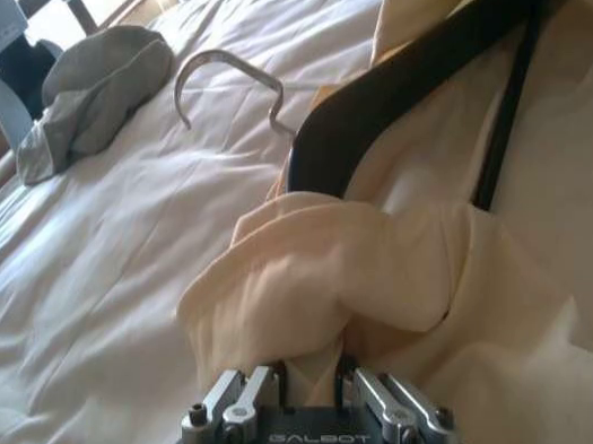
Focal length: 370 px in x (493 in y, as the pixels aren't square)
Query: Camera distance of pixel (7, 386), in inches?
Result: 14.6
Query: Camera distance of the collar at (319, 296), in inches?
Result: 6.9
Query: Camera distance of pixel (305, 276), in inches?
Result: 7.1
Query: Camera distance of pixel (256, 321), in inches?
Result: 7.1
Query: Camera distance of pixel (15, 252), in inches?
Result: 24.7
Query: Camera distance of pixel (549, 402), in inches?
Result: 5.1
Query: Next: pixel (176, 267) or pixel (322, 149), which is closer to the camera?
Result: pixel (322, 149)
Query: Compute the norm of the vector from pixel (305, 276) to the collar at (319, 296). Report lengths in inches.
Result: 0.4
